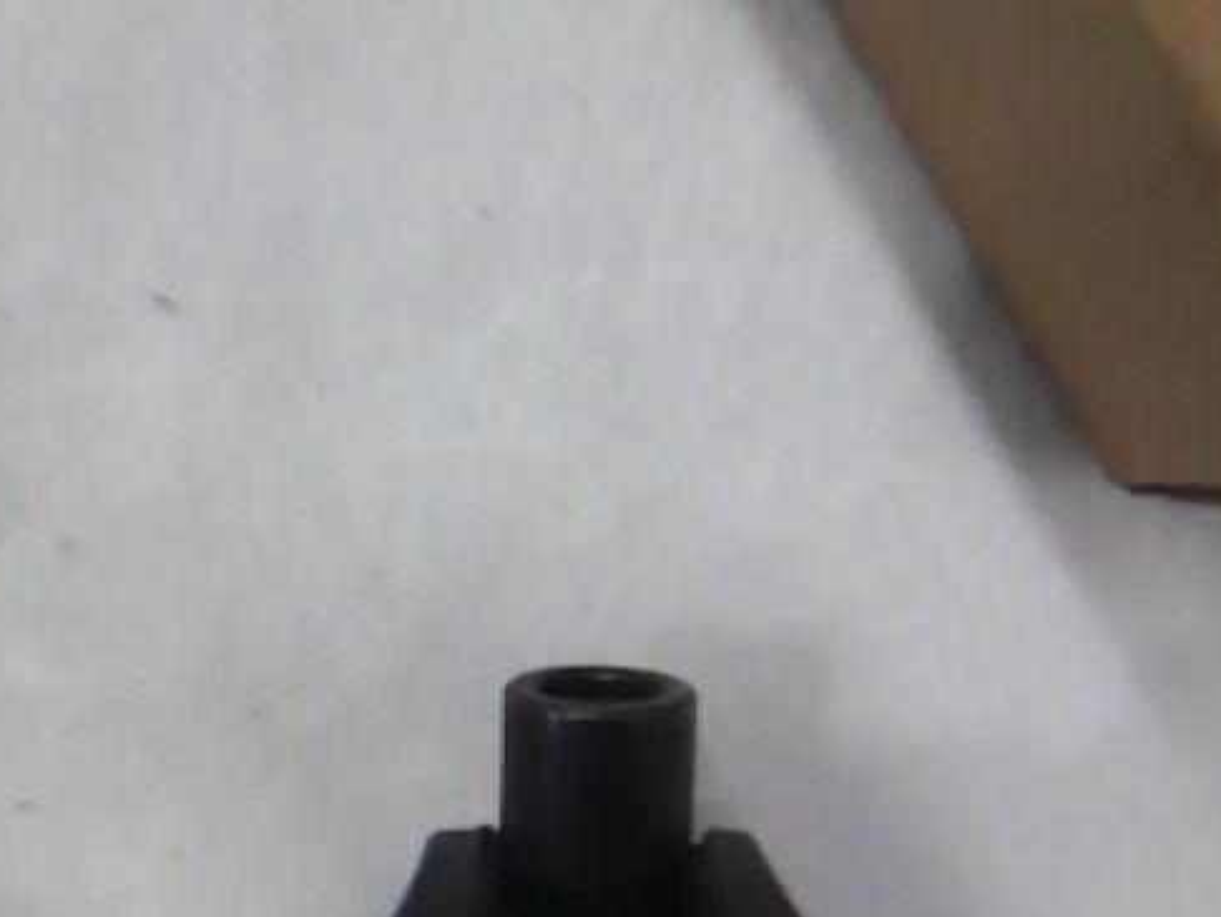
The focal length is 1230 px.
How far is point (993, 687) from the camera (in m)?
0.156
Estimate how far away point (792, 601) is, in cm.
15.5
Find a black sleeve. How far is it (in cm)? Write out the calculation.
Position in the image: (594, 805)
Endpoints: (502, 873), (688, 877)
Size in the image = sqrt((688 - 502)**2 + (877 - 873)**2) = 186 px
Actual size ~ 1.6 cm
Depth = focal length * actual size / size in the image = 1230 * 1.6 / 186 = 10.6 cm
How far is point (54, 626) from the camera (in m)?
0.158
